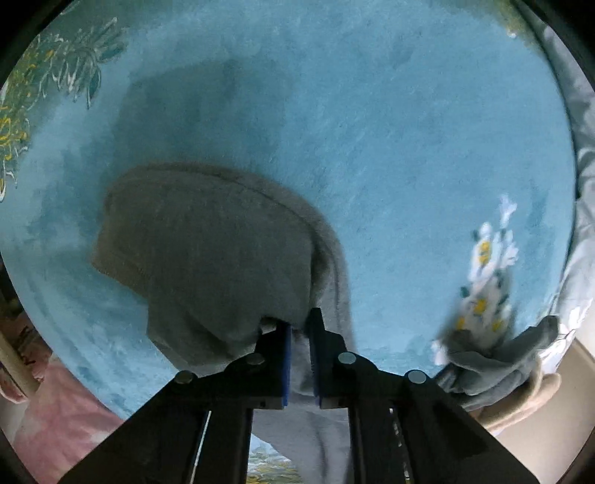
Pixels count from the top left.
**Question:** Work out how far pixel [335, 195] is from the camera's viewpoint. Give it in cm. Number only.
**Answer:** 12.8

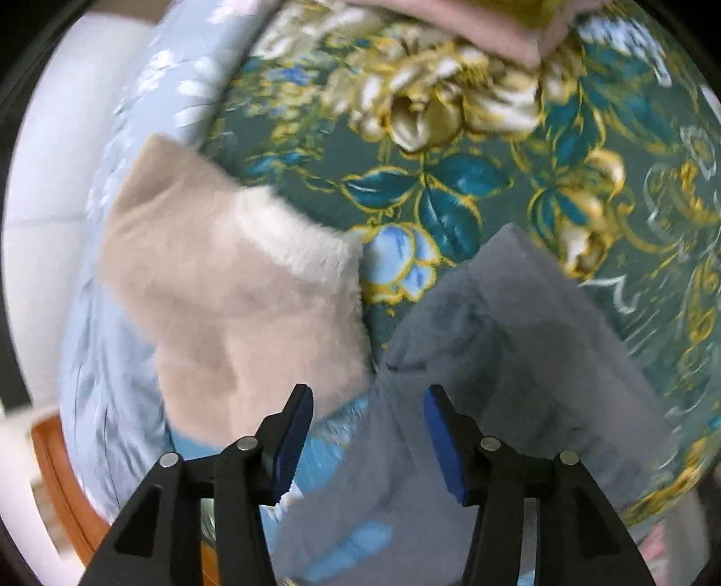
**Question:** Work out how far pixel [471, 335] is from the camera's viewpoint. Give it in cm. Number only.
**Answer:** 19.0

